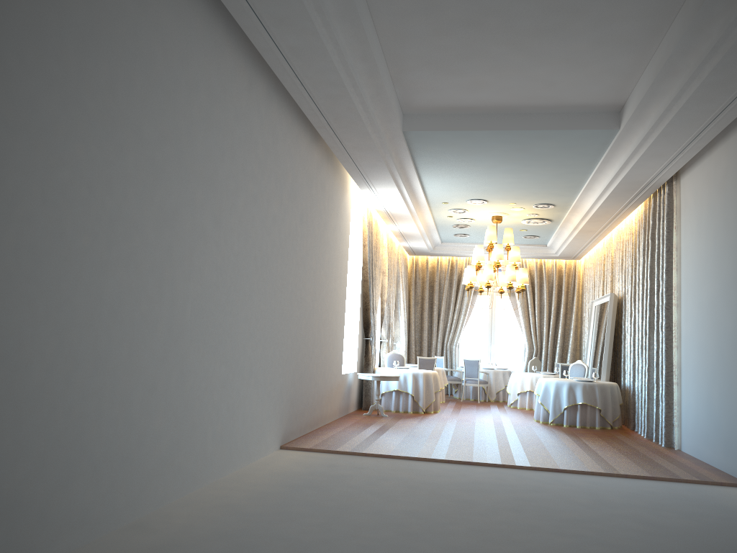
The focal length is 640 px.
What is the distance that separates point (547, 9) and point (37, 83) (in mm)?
4609

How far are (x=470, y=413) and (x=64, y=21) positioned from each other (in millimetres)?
11258

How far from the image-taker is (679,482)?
280 inches

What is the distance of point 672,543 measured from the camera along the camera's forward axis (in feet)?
15.5

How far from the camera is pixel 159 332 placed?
486cm

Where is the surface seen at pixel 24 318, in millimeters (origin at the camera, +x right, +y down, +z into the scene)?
(-1844, 225, 3417)

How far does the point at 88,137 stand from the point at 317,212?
5.54m

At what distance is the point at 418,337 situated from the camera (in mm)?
19167

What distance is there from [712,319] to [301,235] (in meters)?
5.50

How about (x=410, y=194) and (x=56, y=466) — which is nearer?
(x=56, y=466)

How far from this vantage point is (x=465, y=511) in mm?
5346

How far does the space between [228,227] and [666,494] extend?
5125 mm

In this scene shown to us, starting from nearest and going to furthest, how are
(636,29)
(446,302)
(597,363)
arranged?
1. (636,29)
2. (597,363)
3. (446,302)

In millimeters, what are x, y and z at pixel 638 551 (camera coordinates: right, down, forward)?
(1895, 1931, 4476)

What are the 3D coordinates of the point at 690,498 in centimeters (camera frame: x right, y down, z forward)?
(319, 220, 631)

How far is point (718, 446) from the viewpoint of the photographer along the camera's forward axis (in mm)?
7963

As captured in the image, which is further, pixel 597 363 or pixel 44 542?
pixel 597 363

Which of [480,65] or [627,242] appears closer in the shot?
[480,65]

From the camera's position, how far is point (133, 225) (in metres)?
4.46

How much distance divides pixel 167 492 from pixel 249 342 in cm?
200

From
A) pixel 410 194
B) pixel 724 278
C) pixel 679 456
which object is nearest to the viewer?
pixel 724 278

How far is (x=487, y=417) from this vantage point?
1276 centimetres

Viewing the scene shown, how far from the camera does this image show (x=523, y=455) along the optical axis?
26.9 ft
